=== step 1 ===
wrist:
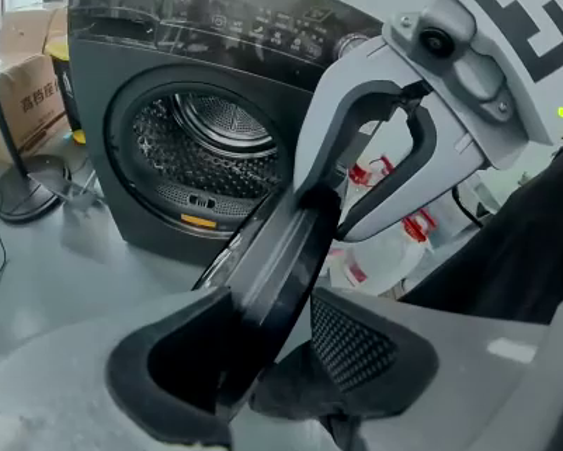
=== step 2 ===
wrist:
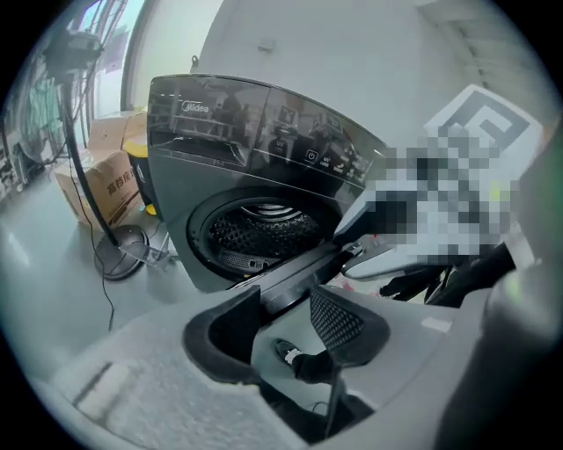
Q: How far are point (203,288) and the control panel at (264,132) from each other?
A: about 30.5in
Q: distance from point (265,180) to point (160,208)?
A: about 10.5in
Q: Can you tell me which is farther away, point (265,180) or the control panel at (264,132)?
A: point (265,180)
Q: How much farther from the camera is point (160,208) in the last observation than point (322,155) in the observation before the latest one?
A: 4.8in
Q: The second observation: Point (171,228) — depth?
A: about 11.8in
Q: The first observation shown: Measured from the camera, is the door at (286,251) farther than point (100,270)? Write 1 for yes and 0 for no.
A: 0
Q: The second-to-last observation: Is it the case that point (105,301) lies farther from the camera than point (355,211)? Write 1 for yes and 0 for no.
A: 1
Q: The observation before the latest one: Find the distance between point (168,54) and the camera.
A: about 8.4in
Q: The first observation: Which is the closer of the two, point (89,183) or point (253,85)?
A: point (253,85)
